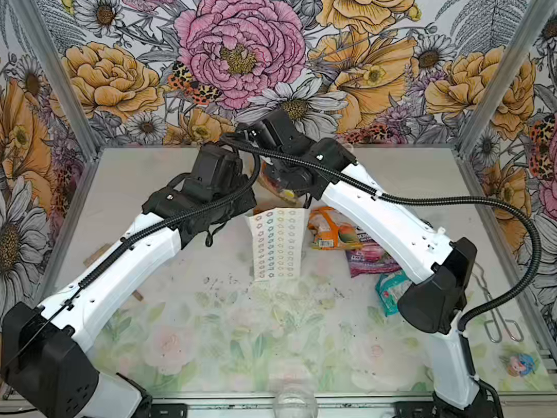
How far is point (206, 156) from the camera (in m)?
0.592
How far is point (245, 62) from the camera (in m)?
1.050
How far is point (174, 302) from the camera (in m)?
0.916
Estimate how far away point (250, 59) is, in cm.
104.3
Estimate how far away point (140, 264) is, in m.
0.492
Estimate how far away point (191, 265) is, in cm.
97.7
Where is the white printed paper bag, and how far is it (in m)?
(277, 233), 0.814 m
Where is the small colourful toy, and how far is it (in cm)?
(521, 365), 77.4 cm
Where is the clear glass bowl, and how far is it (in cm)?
(295, 406), 78.9 cm
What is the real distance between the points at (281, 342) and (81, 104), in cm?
86.6
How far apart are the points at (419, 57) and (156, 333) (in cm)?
95.3
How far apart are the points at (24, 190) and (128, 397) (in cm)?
56.8
